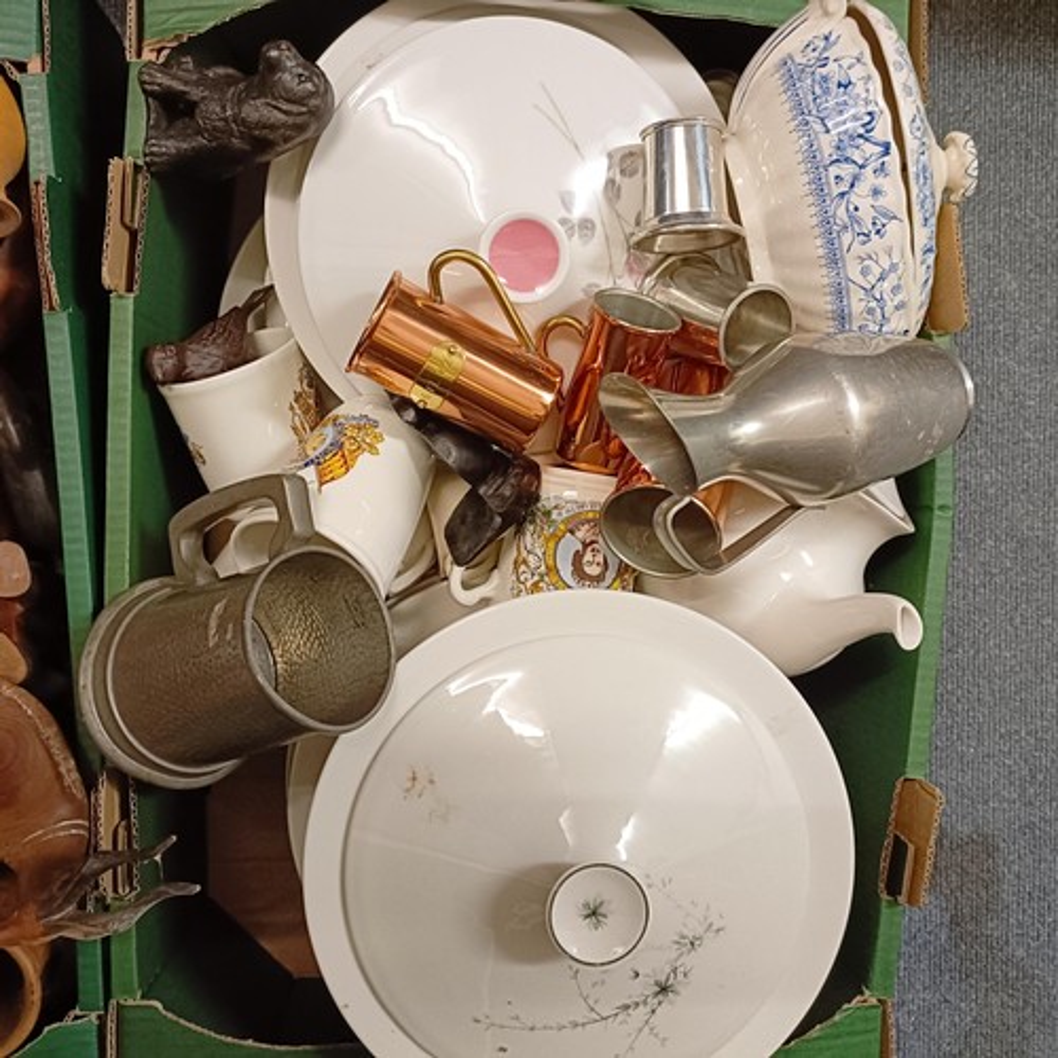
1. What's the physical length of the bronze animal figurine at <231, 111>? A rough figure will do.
The overall length of the bronze animal figurine at <231, 111> works out to 10 cm.
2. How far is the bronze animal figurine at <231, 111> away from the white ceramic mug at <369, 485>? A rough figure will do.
Measured in 3D, the distance from the bronze animal figurine at <231, 111> to the white ceramic mug at <369, 485> is 20 cm.
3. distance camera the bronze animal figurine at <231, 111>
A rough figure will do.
From the viewpoint of this photo, the bronze animal figurine at <231, 111> is 93 cm away.
